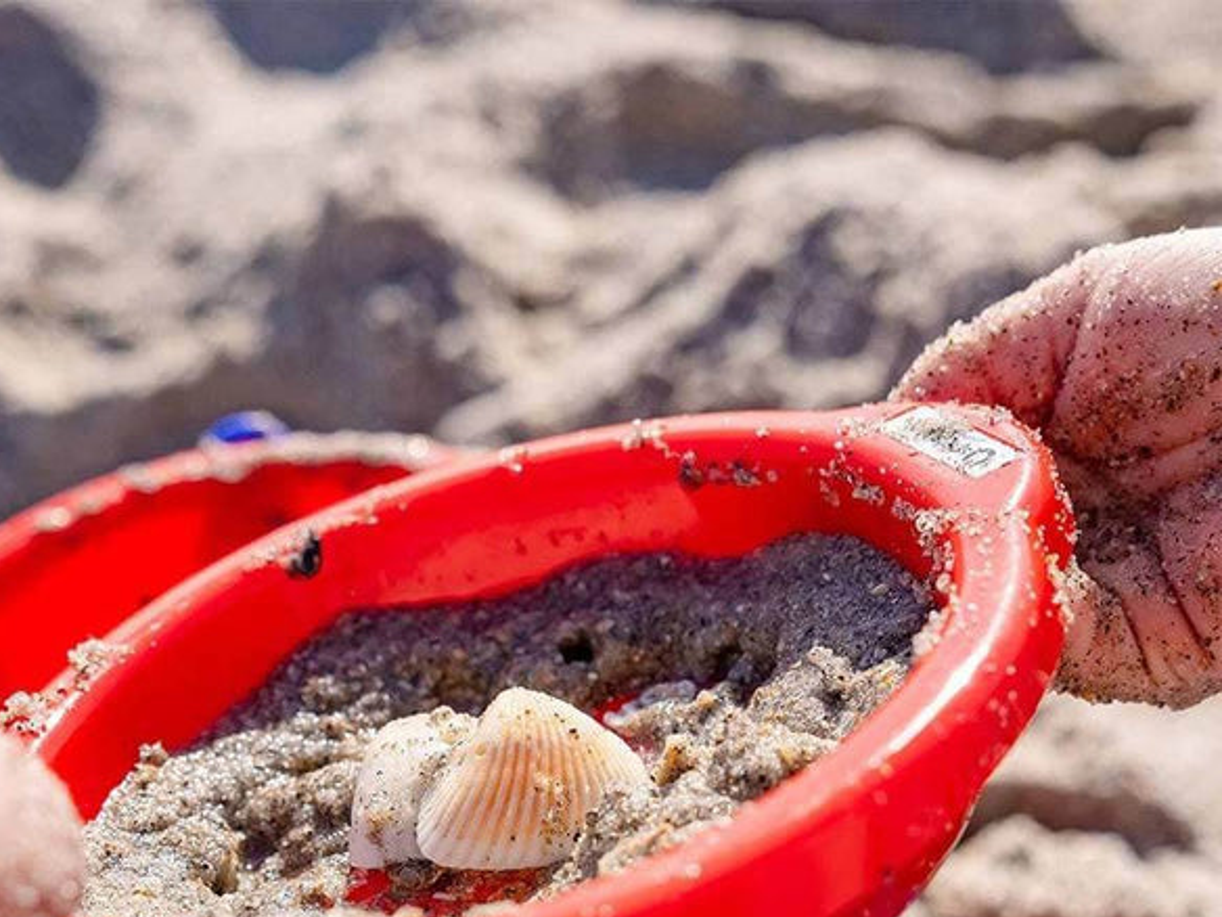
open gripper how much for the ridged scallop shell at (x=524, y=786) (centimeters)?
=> 3.3 centimeters
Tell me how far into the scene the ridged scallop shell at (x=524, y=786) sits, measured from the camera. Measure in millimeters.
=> 374 millimeters
